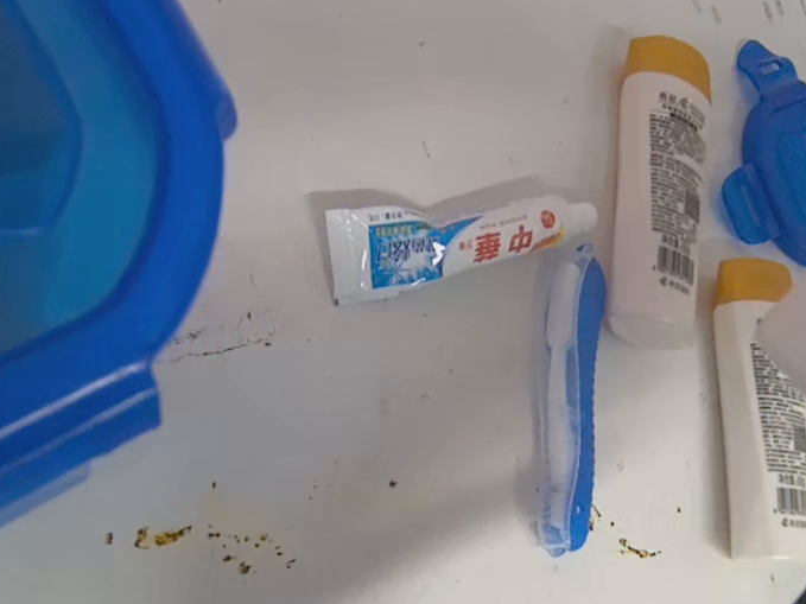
Is the breadth of the white bottle @ (668, 75) smaller than 9 centimetres? Yes.
How far from the camera would you say the white bottle @ (668, 75) is? Use cm. Number only. 32.2
how long the white bottle @ (668, 75) is? Use cm. Number only. 12.1
